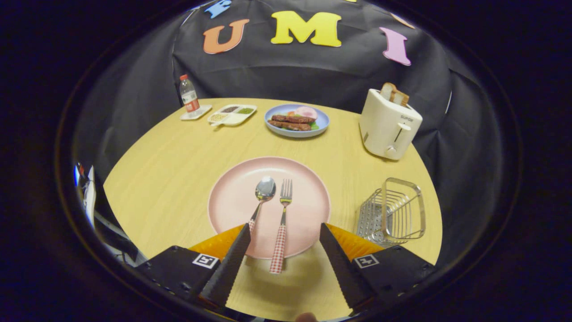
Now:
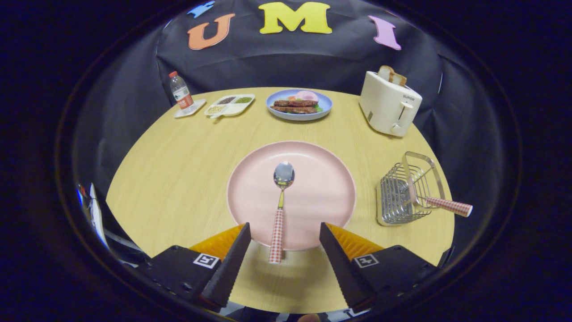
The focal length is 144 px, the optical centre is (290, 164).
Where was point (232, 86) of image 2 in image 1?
[238, 95]
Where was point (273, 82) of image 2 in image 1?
[278, 95]
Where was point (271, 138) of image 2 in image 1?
[262, 152]
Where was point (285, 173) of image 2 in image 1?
[266, 188]
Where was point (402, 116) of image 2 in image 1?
[399, 139]
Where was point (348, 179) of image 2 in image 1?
[326, 200]
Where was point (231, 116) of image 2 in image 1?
[231, 126]
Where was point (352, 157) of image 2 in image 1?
[338, 178]
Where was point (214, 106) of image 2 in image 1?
[217, 113]
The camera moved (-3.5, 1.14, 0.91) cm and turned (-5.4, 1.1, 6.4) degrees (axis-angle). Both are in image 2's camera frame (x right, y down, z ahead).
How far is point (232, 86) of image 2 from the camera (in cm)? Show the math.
Same point in image 1: (238, 95)
Lens distortion: too large to triangulate
Depth by eye ≈ 63.0 cm
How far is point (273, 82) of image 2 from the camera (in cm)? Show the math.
Same point in image 1: (278, 95)
Lens distortion: too large to triangulate
Depth by eye ≈ 61.0 cm
